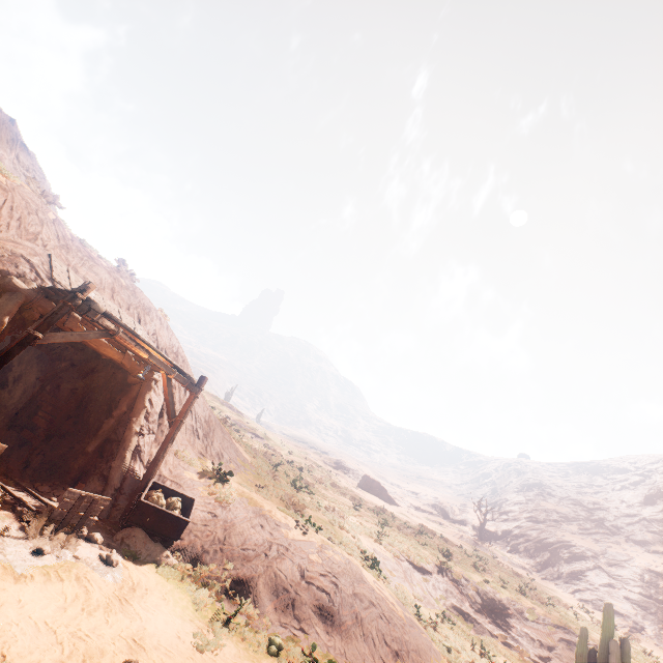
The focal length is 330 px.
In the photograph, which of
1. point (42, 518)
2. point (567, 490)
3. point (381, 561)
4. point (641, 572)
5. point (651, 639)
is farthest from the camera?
point (567, 490)

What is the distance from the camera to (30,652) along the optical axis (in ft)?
14.2

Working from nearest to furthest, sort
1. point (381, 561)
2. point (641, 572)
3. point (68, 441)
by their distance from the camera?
1. point (68, 441)
2. point (381, 561)
3. point (641, 572)

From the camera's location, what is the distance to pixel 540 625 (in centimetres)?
1878

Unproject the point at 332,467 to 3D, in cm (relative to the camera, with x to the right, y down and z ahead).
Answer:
(9, 2455, 5975)

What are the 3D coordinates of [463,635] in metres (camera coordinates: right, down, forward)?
(6.18, 14.22, 15.50)

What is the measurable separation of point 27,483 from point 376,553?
52.4 ft

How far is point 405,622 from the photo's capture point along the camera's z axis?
10.7 m

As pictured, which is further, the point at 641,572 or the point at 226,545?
the point at 641,572

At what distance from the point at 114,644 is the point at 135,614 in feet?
4.25

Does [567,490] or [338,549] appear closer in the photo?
[338,549]

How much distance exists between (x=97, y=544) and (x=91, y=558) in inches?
32.4

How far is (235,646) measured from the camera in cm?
696

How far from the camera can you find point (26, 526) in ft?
21.0

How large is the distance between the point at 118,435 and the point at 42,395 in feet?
15.8

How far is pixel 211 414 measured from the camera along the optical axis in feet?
55.2

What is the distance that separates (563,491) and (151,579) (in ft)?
262

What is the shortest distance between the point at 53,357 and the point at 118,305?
379 cm

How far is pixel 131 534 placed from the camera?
8.64 meters

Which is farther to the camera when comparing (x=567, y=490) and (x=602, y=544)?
(x=567, y=490)

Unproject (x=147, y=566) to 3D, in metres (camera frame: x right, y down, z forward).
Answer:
(-4.58, 5.84, 8.25)

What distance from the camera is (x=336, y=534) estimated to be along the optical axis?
15430 mm

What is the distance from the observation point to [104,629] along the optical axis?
18.0ft
